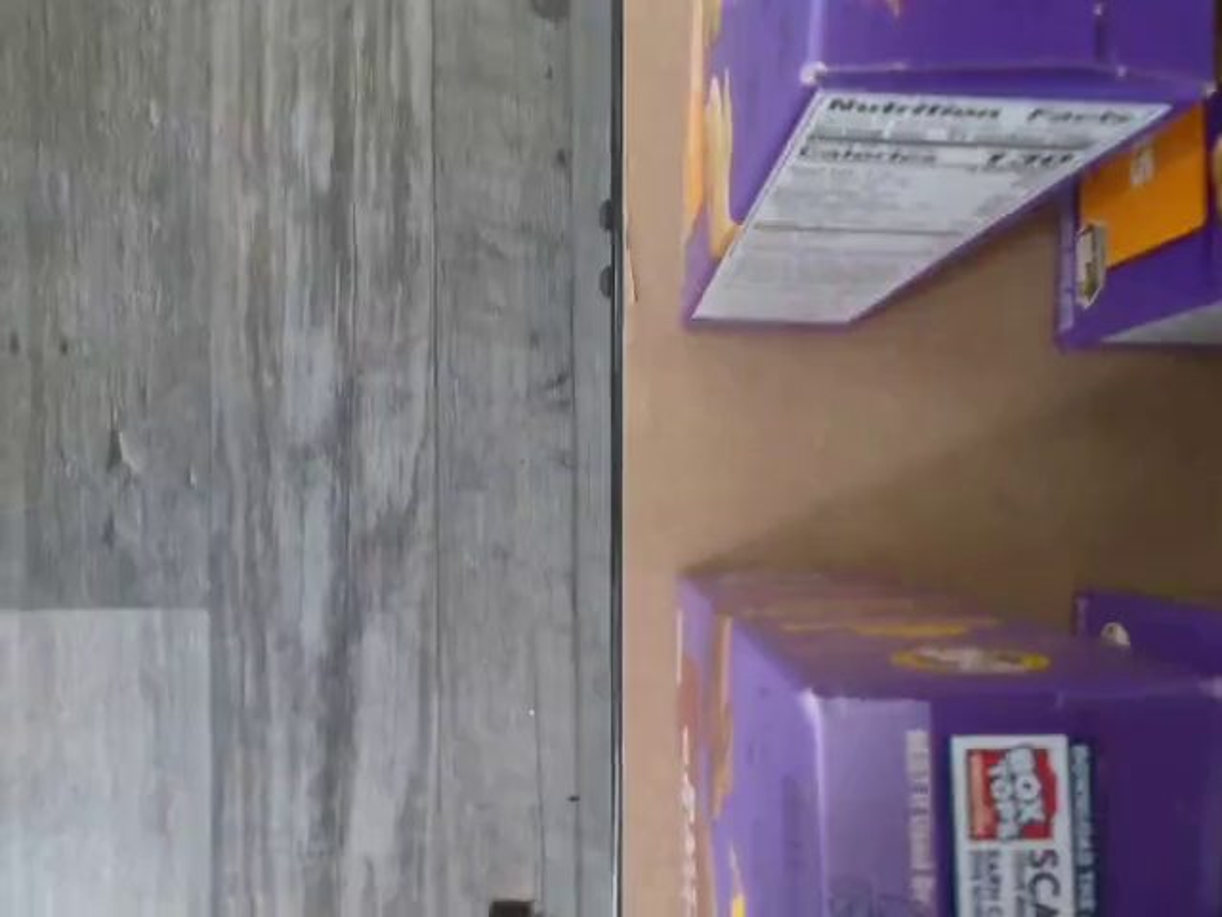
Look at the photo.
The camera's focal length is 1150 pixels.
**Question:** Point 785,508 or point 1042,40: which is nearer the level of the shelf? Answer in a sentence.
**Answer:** Of point 785,508 and point 1042,40, point 785,508 is lower.

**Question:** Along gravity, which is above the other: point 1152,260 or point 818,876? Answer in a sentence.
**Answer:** Of point 1152,260 and point 818,876, point 818,876 is higher.

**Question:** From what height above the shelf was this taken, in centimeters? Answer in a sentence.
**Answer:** The lens's height over the shelf is 32.9 cm.

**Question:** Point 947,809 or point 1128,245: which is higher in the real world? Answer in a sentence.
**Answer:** The one that's higher is point 947,809.

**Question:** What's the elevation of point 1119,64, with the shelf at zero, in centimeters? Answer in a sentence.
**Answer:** Point 1119,64 is 20.0 cm above the shelf.

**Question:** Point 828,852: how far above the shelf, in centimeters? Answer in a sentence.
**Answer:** Relative to the shelf, the height of point 828,852 is 20.2 cm.

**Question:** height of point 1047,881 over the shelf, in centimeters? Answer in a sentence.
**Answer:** Measured up from the shelf, point 1047,881 is at 20.3 cm.

